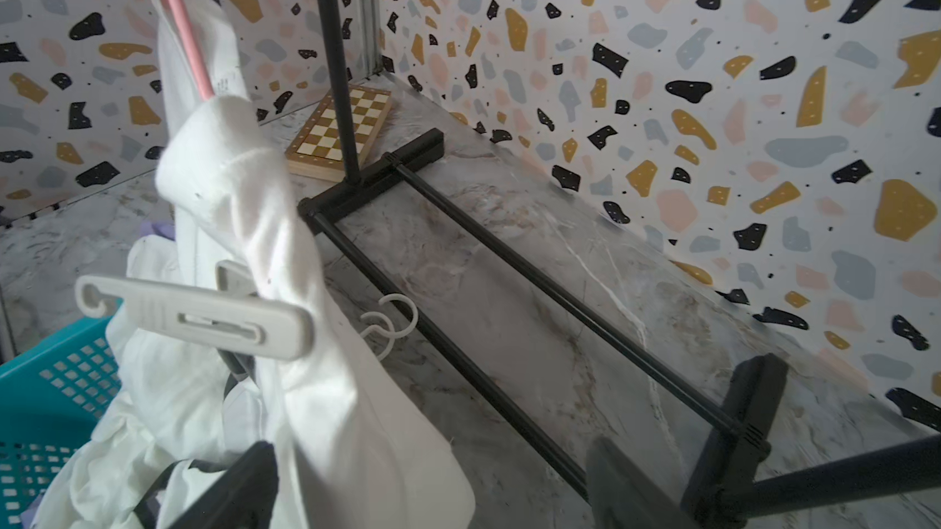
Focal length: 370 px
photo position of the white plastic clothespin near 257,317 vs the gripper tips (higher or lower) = higher
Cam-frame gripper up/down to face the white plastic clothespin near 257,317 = up
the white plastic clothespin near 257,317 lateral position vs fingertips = left: 5 centimeters
